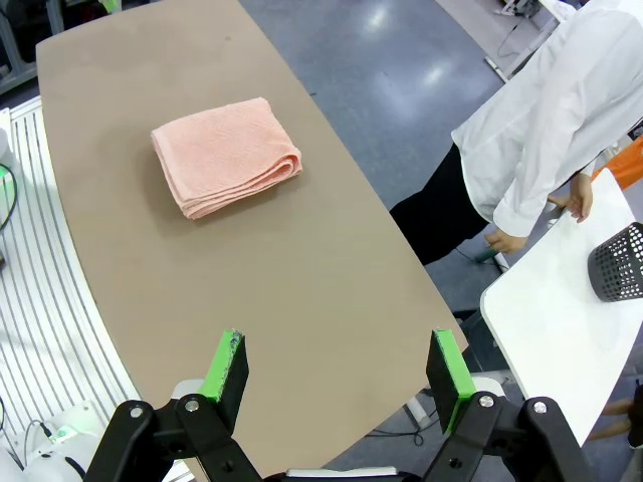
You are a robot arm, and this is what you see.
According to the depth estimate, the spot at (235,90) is 76.0 centimeters from the camera.
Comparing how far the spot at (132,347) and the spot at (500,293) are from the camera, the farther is the spot at (500,293).
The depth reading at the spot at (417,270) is 74.2 centimeters.
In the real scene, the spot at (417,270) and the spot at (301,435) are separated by 39.9 centimeters, point to point.
